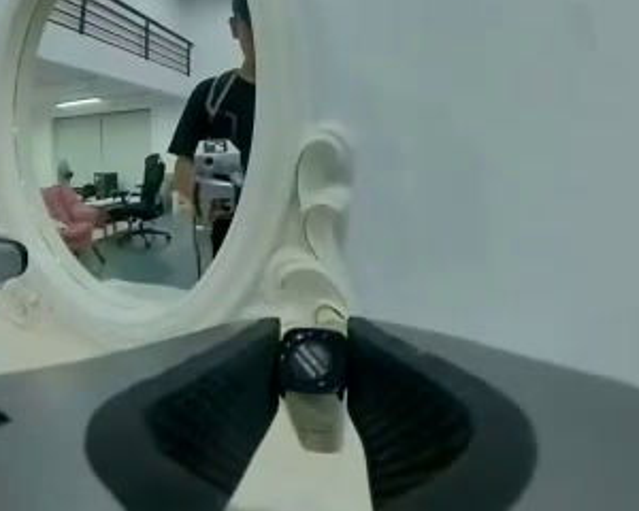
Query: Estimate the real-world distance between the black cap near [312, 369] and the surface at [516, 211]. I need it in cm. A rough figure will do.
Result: Around 28 centimeters.
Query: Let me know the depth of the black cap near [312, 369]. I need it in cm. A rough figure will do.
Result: Maybe 11 centimeters.
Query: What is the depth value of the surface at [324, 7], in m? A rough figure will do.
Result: About 0.25 meters from the camera.
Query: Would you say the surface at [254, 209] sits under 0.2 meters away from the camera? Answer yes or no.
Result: No.
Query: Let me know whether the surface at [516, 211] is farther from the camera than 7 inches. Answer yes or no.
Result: Yes.
